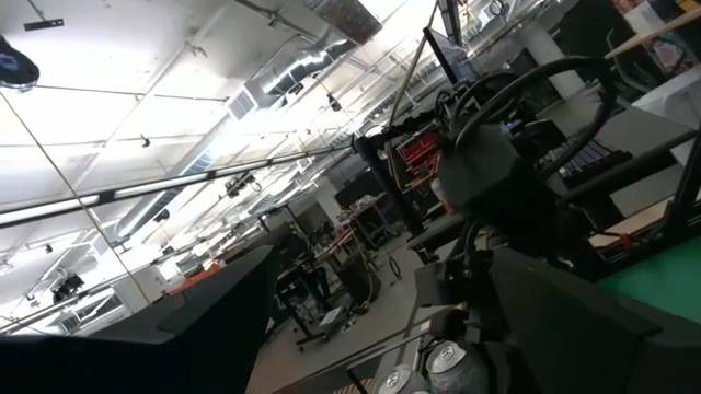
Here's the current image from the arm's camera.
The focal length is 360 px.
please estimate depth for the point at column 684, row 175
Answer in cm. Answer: 56.3 centimeters.
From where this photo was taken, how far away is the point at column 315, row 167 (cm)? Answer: 509.7 centimeters.
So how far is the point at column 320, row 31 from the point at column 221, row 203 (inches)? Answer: 101.8 inches.
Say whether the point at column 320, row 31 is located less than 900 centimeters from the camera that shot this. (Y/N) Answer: Y.
